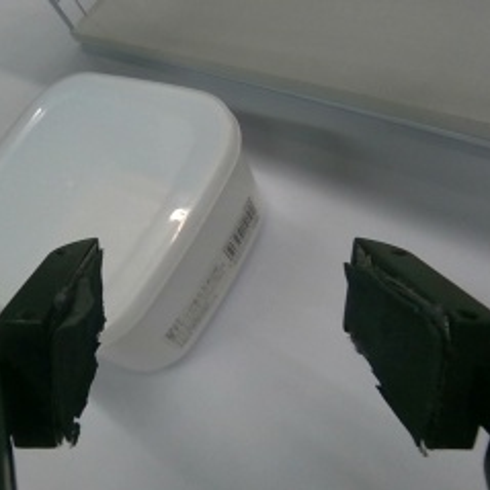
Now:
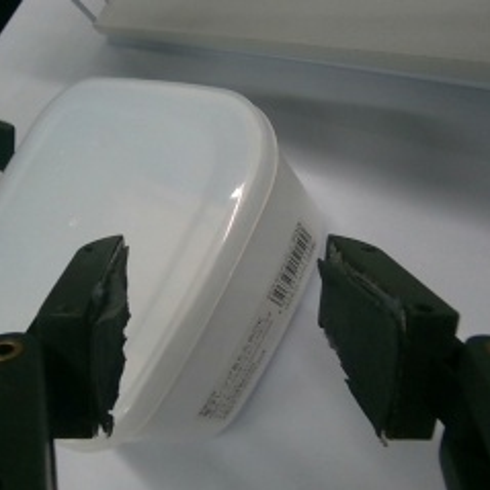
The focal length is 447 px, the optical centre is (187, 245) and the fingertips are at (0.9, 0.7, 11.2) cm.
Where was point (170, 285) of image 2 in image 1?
[143, 247]
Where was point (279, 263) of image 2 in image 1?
[233, 226]
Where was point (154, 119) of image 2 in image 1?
[143, 110]
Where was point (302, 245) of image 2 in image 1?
[249, 215]
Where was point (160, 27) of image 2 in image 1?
[134, 42]
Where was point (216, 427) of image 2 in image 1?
[176, 353]
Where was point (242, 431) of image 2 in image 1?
[203, 357]
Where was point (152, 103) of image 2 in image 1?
[142, 97]
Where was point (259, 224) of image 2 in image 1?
[218, 200]
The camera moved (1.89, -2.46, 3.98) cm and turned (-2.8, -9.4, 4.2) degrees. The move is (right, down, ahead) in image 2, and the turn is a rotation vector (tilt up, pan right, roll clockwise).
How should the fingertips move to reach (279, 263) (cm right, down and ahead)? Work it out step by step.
Same point in image 1: (233, 226)
Lens distortion: small
Without the rotation = (233, 226) rotated by (2.8, 9.4, -4.2) degrees = (307, 197)
Shift in y = 197 - 263 = -66 px
Pixels from centre = 197 - 245 = -48 px
Depth = (focal length × move down - pixels from centre × move ahead) / shift = (447 × (-2.46) - (-48) × 3.98) / (-66) = (-1099.62 - (-191.04)) / (-66) = -908.58 / (-66) = 13.8 cm
Right of the camera = (x - centre x) × depth / focal length = (279 - 187) × 13.8 / 447 = 2.8 cm
Down from the camera = (y - centre y) × depth / focal length = (263 - 245) × 13.8 / 447 = 0.6 cm
Offset = (right, down, depth) - fingertips = (2.8, 0.6, 13.8) - (0.9, 0.7, 11.2) = (1.9, -0.1, 2.6) cm
Between the fingers? no
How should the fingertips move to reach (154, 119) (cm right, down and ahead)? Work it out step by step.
Same point in image 1: (143, 110)
Lens distortion: small
Without the rotation = (143, 110) rotated by (2.8, 9.4, -4.2) degrees = (206, 87)
Shift in x = 206 - 154 = 52 px
Pixels from centre = 206 - 187 = 19 px
Depth = (focal length × move right - pixels from centre × move ahead) / shift = (447 × 1.89 - 19 × 3.98) / 52 = (844.83 - 75.62) / 52 = 769.21 / 52 = 14.8 cm
Right of the camera = (x - centre x) × depth / focal length = (154 - 187) × 14.8 / 447 = -1.1 cm
Down from the camera = (y - centre y) × depth / focal length = (119 - 245) × 14.8 / 447 = -4.2 cm
Offset = (right, down, depth) - fingertips = (-1.1, -4.2, 14.8) - (0.9, 0.7, 11.2) = (-2.0, -4.9, 3.6) cm
Between the fingers? no
